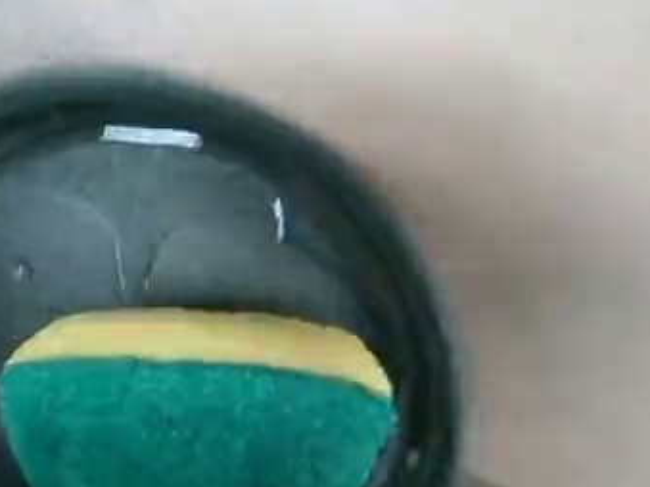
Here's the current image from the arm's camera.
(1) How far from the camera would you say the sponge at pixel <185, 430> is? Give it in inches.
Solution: Somewhere near 4.7 inches.
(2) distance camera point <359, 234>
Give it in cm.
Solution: Around 17.2 centimetres.
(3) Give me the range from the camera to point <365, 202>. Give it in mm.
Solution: Close to 161 millimetres.
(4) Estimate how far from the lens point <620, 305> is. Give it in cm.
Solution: Somewhere near 18.7 centimetres.
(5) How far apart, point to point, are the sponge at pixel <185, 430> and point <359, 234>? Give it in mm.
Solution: ~69 millimetres
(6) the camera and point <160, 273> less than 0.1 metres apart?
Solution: nope
